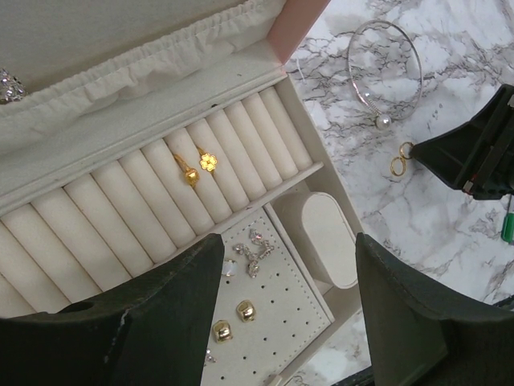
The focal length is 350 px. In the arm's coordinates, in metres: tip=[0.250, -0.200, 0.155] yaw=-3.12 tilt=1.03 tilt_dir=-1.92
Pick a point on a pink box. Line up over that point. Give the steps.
Pink box: pixel (297, 27)
Spot straight below the gripper: (232, 234)
Error right in the image: about 0.021 m
Error up in the image: about 0.113 m
Image right, in the arm's axes = (cos(yaw), sin(yaw)) = (cos(-3.12), sin(-3.12)) = (-1.000, -0.022)
Image up, in the arm's axes = (-sin(yaw), cos(yaw)) = (0.022, -1.000)
Move = error right * image right + error up * image up = 0.021 * (-1.000, -0.022) + 0.113 * (0.022, -1.000) = (-0.019, -0.113) m
New position = tip + move = (0.250, -0.200) + (-0.019, -0.113) = (0.231, -0.313) m
Length of the move = sqrt((-0.019)^2 + (-0.113)^2) = 0.115 m
Already lined up (within 0.02 m)? 0.115 >= 0.02, so no
